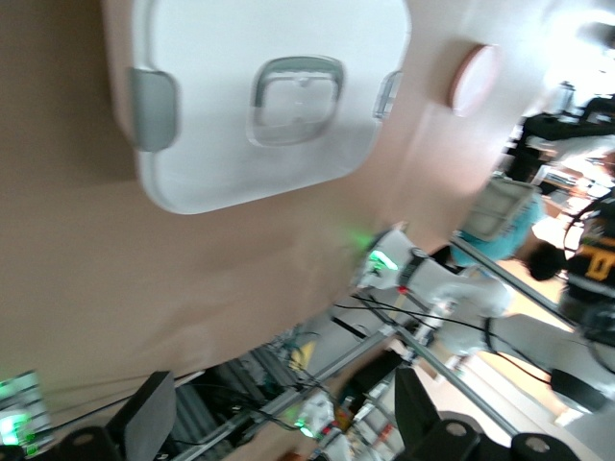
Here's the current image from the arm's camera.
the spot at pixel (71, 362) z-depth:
0.60 m
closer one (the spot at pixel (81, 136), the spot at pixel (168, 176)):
the spot at pixel (168, 176)
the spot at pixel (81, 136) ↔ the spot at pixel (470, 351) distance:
1.07 m
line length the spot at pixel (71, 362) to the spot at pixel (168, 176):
0.45 m
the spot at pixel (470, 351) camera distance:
1.07 m
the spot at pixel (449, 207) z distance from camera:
1.47 m
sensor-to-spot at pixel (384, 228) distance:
1.15 m
